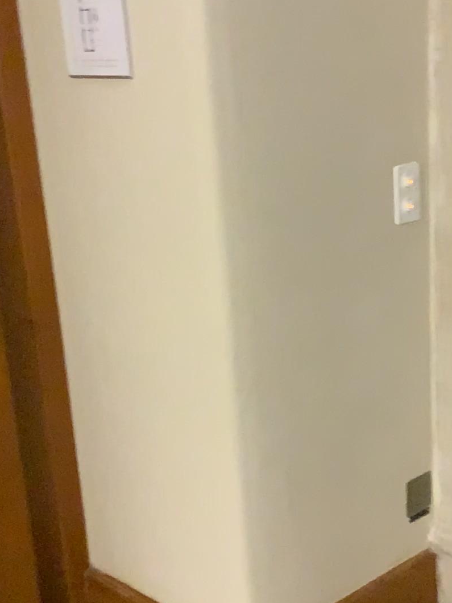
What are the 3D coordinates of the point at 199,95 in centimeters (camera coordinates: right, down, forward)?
(-5, -41, 180)

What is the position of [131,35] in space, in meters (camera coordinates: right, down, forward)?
(-0.19, -0.54, 1.84)

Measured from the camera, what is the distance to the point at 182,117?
1836 millimetres

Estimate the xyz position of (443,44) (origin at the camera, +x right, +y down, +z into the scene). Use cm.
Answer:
(50, -59, 204)

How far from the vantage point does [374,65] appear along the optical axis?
2005 millimetres

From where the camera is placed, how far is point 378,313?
219 centimetres

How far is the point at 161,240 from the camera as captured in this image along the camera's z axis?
77.0 inches

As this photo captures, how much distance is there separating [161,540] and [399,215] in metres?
0.99

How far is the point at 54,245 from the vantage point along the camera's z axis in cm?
224

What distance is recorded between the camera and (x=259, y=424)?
2.03 meters

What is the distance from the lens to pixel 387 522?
236cm

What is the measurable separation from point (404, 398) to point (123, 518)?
785 millimetres

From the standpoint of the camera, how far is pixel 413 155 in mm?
2152

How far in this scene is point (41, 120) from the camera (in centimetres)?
215
